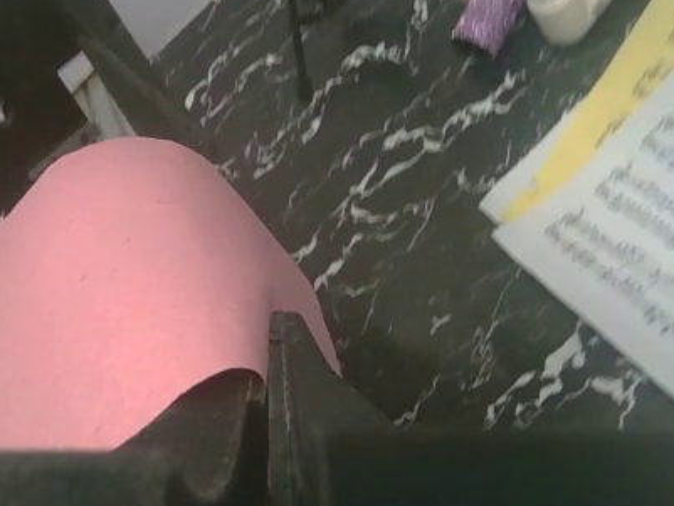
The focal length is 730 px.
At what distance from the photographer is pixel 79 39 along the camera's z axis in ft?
1.125

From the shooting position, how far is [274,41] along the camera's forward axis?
709 millimetres

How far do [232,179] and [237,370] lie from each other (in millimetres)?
565

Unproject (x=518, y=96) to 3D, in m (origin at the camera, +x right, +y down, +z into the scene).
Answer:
(0.127, -0.111, 0.525)

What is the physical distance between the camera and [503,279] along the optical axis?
47.3 centimetres

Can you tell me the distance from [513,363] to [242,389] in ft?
1.220

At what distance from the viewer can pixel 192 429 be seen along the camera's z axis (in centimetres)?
8.3

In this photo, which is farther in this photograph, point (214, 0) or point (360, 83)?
point (214, 0)

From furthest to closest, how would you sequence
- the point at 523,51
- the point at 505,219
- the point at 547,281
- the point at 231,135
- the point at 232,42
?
the point at 232,42
the point at 231,135
the point at 523,51
the point at 505,219
the point at 547,281

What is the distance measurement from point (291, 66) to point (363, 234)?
21.6cm

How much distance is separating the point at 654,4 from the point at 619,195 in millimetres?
142

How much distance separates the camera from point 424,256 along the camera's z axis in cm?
51.3

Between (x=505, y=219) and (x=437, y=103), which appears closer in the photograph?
(x=505, y=219)

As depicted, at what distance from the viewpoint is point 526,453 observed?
35mm

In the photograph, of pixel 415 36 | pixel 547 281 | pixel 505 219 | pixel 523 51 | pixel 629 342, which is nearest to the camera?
pixel 629 342

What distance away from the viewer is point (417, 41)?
1.979 feet

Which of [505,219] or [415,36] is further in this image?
[415,36]

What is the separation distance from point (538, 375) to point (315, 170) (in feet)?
0.846

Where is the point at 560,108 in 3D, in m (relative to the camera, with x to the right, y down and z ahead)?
(0.150, -0.098, 0.504)

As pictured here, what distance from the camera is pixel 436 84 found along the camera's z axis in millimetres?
573

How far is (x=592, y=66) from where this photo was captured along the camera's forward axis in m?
0.503

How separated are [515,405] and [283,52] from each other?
412 mm

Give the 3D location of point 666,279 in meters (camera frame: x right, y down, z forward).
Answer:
(0.181, 0.014, 0.417)
